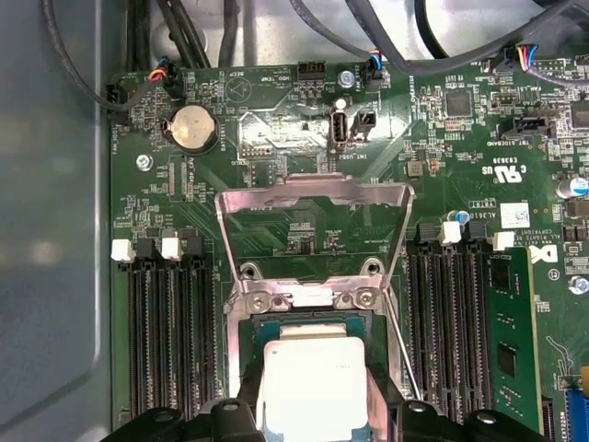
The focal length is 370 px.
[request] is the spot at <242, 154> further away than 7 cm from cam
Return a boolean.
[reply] True
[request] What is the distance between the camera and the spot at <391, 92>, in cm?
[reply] 16.9
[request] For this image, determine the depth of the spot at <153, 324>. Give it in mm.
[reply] 160
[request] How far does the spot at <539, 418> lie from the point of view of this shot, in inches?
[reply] 5.1
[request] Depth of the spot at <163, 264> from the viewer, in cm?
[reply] 15.8
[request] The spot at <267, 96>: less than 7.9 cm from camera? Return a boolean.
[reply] False
